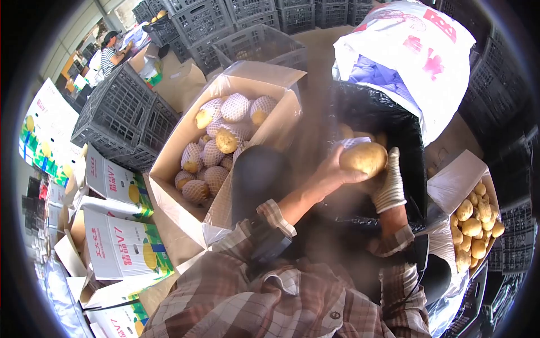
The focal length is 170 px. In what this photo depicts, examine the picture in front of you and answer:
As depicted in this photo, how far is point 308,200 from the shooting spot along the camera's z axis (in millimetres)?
305

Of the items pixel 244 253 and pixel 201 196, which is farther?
pixel 201 196

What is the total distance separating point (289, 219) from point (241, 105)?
1.293 ft

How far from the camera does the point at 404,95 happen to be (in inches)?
18.04

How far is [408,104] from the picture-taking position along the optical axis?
0.46 meters

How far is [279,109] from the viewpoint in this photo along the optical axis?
1.507ft

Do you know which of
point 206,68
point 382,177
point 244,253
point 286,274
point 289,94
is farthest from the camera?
point 206,68

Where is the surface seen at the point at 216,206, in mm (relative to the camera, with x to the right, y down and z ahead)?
(-154, 67, 401)

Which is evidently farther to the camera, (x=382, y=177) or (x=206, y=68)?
(x=206, y=68)

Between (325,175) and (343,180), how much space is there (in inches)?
1.41

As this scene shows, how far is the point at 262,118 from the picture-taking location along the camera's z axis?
1.723ft

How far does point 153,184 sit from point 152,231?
43.8 cm

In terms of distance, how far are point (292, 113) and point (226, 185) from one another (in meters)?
0.29

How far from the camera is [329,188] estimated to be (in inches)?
11.93

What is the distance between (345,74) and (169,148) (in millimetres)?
690

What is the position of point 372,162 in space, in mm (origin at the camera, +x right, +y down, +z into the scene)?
(186, -34, 310)

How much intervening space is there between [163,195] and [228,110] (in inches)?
13.28

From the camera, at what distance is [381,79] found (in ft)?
1.86

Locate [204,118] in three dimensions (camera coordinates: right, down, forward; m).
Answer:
(-0.254, -0.207, 0.522)

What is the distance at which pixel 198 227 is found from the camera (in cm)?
39.5

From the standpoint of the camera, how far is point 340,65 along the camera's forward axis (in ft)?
1.71

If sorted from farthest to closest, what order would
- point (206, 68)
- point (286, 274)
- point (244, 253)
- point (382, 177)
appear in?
1. point (206, 68)
2. point (382, 177)
3. point (244, 253)
4. point (286, 274)

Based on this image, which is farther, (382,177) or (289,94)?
(289,94)
